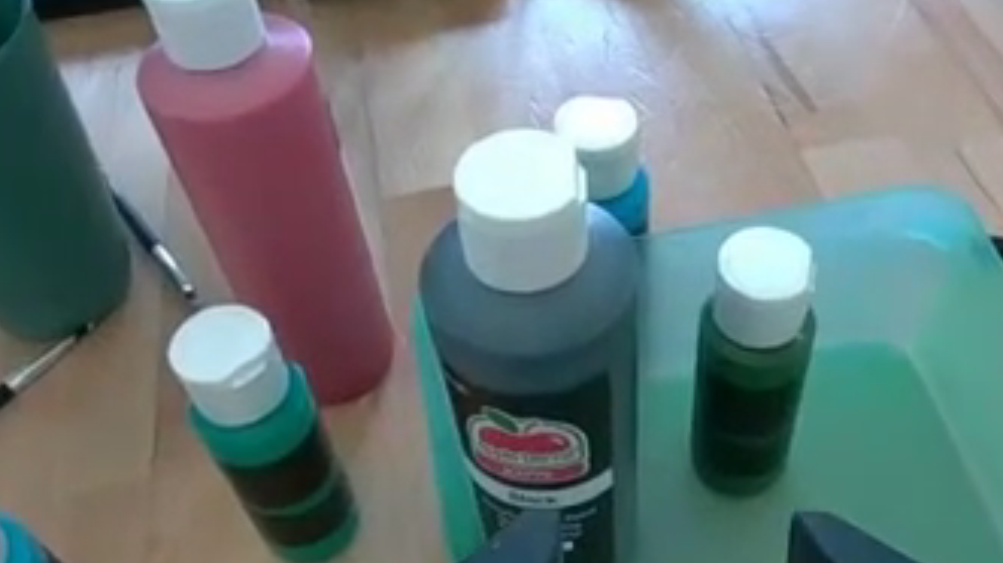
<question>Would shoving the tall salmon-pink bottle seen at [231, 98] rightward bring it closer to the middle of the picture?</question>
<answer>yes</answer>
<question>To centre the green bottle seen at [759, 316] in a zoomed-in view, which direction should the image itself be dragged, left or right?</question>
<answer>left</answer>
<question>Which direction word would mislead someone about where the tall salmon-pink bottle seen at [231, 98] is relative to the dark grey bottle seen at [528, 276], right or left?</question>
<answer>right</answer>
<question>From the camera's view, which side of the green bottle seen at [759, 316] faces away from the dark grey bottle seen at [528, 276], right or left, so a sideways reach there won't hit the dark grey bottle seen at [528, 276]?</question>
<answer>right</answer>
